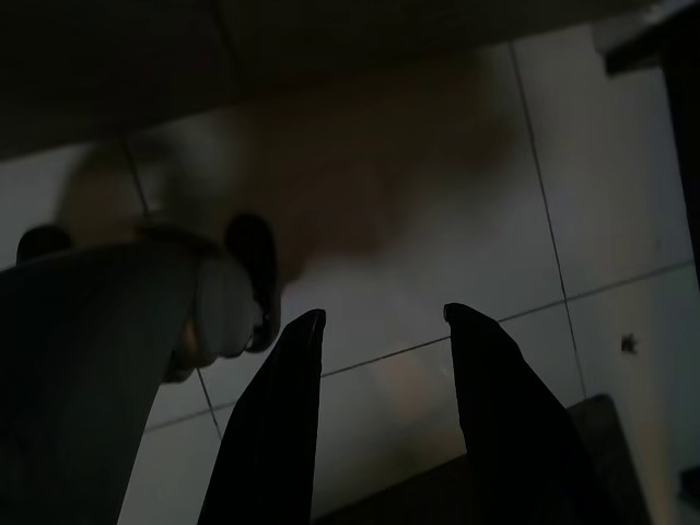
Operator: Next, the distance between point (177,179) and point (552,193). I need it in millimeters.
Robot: Roughly 521 millimetres
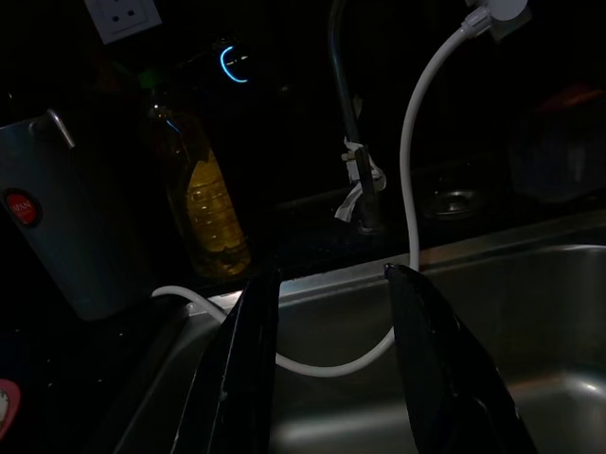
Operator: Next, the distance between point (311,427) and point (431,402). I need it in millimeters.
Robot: Roughly 458 millimetres
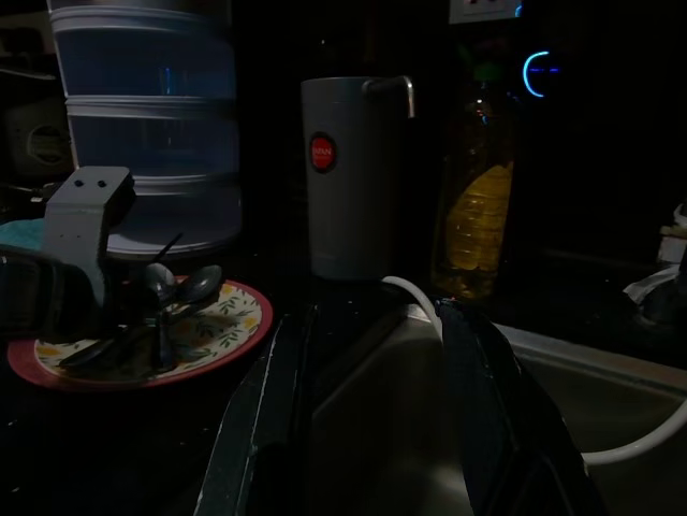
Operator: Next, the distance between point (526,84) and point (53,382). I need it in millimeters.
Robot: Roughly 541 millimetres
